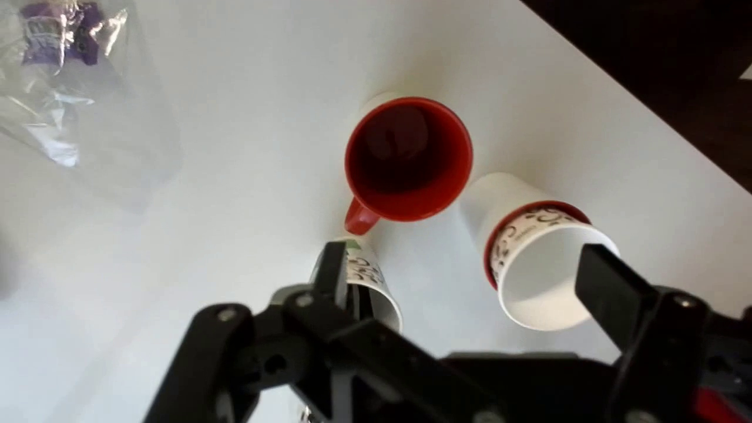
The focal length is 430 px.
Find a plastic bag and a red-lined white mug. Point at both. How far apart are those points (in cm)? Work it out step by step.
Plastic bag: pixel (84, 110), depth: about 37.1 cm
Red-lined white mug: pixel (531, 231), depth: about 29.3 cm
Offset across the image: about 37.1 cm
Depth offset = 37.1 - 29.3 = 7.8 cm
Total distance = sqrt(offset across the image^2 + depth offset^2) = sqrt(37.1^2 + 7.8^2) = 37.9 cm
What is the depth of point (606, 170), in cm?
42.4
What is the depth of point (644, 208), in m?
0.44
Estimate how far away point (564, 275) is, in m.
0.33
